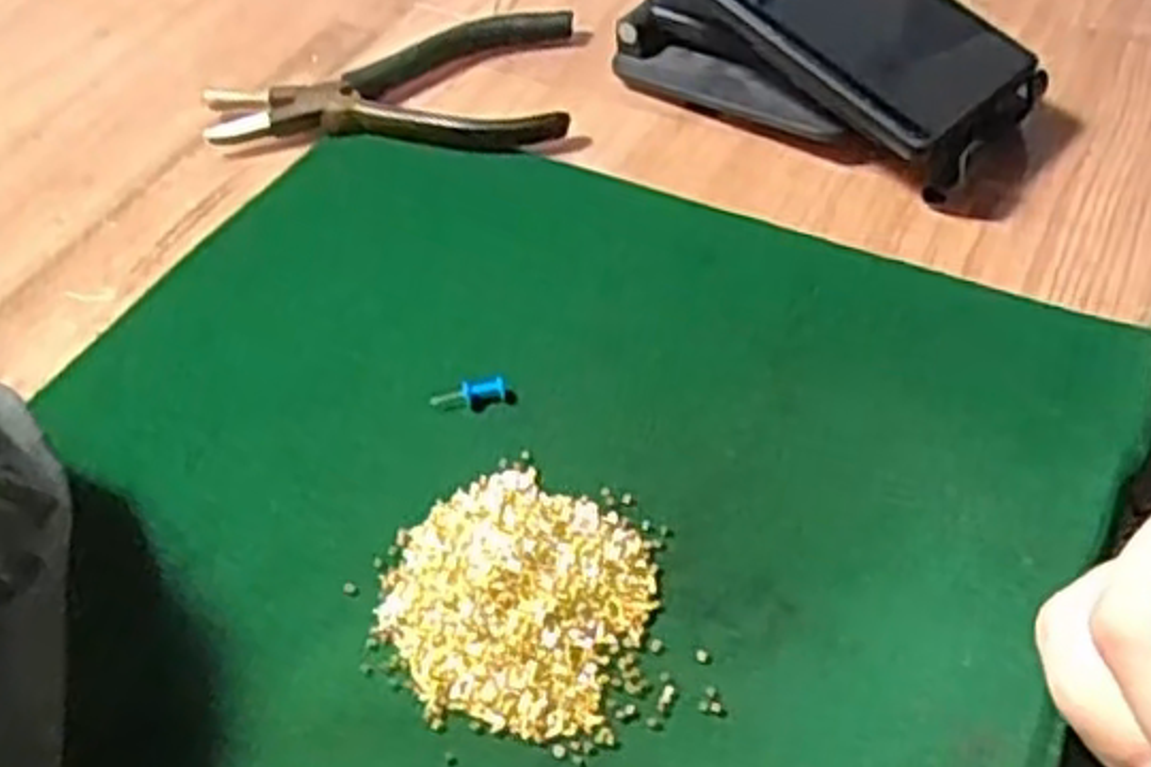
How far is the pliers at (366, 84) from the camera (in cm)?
49.1
